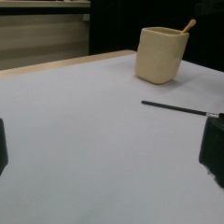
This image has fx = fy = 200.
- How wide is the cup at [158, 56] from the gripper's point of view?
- 9.6 centimeters
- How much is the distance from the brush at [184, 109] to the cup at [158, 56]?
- 13.3 centimeters
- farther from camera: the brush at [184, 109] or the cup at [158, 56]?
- The cup
